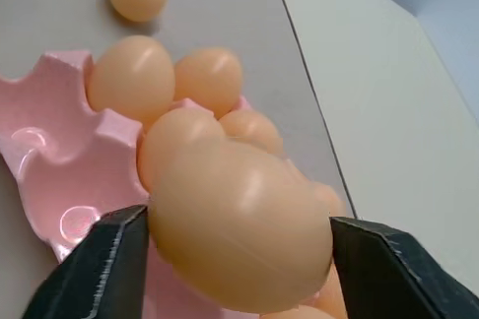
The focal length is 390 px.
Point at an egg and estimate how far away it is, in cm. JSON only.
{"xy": [239, 225], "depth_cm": 8.5}
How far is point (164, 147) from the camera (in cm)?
15.8
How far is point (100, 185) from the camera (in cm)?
16.0
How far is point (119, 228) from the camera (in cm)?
8.4
